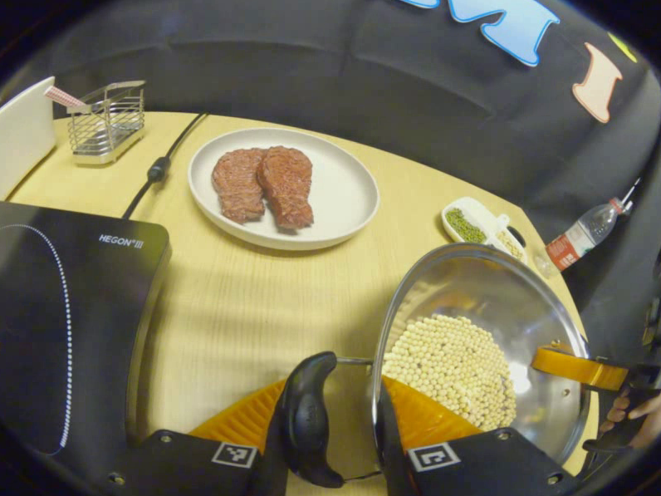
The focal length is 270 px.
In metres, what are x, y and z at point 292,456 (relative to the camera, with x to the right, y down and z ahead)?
(-0.016, 0.094, 0.074)

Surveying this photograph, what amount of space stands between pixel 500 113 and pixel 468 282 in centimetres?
50.1

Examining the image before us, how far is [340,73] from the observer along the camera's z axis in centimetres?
38.3

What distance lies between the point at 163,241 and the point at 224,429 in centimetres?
14.2

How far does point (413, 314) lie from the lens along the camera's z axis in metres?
0.220

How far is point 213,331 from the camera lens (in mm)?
179

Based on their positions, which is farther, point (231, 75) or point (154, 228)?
point (231, 75)

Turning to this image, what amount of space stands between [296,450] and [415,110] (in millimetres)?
587

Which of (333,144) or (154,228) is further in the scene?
(333,144)

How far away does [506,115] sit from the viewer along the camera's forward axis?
1.433ft

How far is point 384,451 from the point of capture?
0.226 ft

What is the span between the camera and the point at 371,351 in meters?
0.209

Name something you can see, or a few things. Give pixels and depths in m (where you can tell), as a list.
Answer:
- white plate (338, 198): 0.323 m
- black induction cooktop (47, 313)
- black cable (159, 169)
- white board (2, 156)
- wire rack (107, 123)
- steel pot (479, 288): 0.245 m

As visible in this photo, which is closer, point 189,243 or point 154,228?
point 154,228

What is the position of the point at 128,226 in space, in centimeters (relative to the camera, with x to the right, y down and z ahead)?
(-15.2, -2.1, 15.6)

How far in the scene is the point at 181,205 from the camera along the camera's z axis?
25.0 centimetres

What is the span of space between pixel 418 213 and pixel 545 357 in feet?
0.945

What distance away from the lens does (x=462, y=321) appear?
24.6cm
